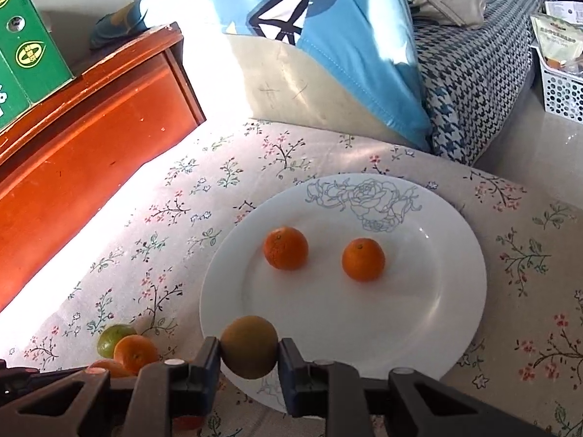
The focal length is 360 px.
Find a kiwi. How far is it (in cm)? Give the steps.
Location: (250, 338)
Endpoints: (249, 316), (249, 379)
Apparent size = 379 - 316 = 63 px
Actual size ≈ 2.5 cm
Depth = focal length · actual size / apparent size = 360 · 2.5 / 63 = 14.3 cm
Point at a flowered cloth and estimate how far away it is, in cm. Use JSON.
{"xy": [554, 297], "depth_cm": 17.7}
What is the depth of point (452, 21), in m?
0.412
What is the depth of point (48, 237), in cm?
42.1
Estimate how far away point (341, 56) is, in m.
0.284
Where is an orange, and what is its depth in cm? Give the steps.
Location: (364, 257)
Endpoints: (341, 259), (385, 259)
Apparent size = 385 - 341 = 44 px
Actual size ≈ 2.9 cm
Depth = focal length · actual size / apparent size = 360 · 2.9 / 44 = 23.7 cm
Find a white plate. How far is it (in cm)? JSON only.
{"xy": [416, 316], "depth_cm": 20.9}
